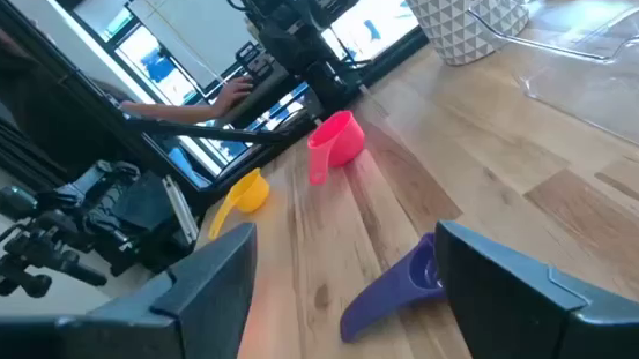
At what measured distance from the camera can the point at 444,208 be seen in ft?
1.151

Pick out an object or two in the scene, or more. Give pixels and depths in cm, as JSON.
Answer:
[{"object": "purple cup", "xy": [393, 288], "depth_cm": 29.1}]

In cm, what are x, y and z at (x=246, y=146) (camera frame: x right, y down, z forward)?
(-18.6, -8.6, 95.5)

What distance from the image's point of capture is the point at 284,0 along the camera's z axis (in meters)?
0.565

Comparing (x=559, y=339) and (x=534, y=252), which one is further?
(x=534, y=252)

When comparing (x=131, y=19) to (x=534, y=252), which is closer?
(x=534, y=252)

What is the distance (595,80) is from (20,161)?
317.6 centimetres

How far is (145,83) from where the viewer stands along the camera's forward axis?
11.076 ft

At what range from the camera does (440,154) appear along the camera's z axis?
16.42 inches

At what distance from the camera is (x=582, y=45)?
40.0cm

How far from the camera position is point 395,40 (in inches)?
30.23

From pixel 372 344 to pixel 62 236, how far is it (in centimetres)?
74.1

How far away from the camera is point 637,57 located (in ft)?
1.105

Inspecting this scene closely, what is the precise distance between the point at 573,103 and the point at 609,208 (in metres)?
0.136

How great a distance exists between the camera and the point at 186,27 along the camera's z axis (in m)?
2.947

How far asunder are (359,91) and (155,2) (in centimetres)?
280.9

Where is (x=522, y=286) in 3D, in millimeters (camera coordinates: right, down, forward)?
(37, 20, 69)
